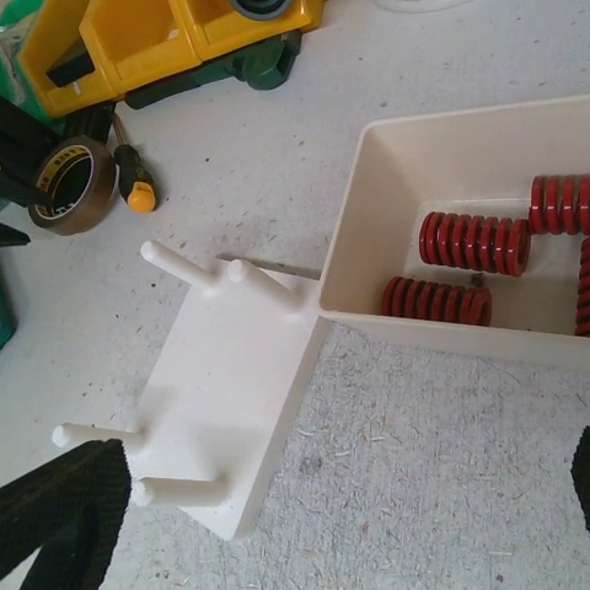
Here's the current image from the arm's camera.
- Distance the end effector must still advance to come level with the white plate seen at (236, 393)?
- Approx. 16.7 cm
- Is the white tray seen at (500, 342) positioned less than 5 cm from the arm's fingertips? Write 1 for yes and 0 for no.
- 0
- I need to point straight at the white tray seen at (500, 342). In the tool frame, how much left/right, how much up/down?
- Right: 6.4 cm / down: 3.3 cm
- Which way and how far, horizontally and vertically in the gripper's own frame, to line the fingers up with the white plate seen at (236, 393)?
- Left: 6.7 cm / down: 11.9 cm
